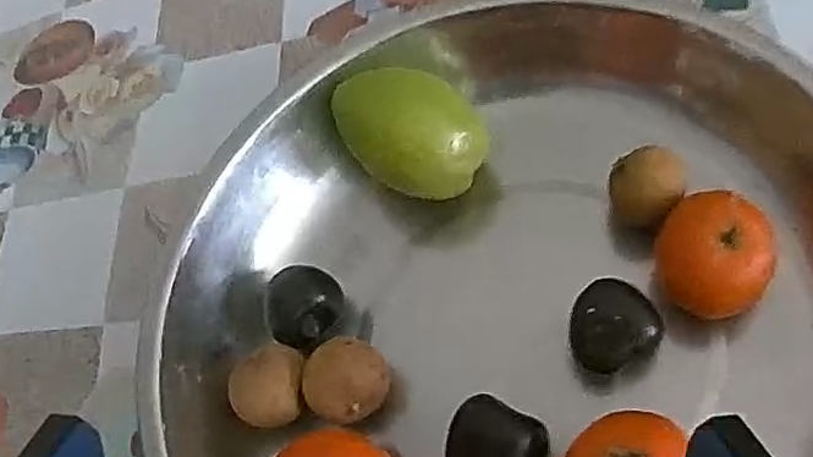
<question>If you swept your eyes up from the bottom edge of the picture, which of the small brown fruit at x=347, y=381 or the green mango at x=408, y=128 would you come to first?</question>
<answer>The small brown fruit</answer>
<question>In standard image coordinates, where y grows downward, which of the green mango or the small brown fruit at x=347, y=381 has the smaller y value?</question>
<answer>The green mango</answer>
